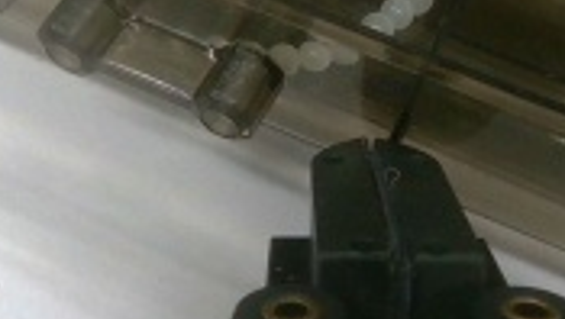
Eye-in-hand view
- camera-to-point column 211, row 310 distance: 139 millimeters
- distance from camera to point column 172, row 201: 150 millimeters
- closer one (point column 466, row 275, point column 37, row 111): point column 466, row 275
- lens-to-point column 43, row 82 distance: 162 millimeters
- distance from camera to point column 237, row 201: 151 millimeters
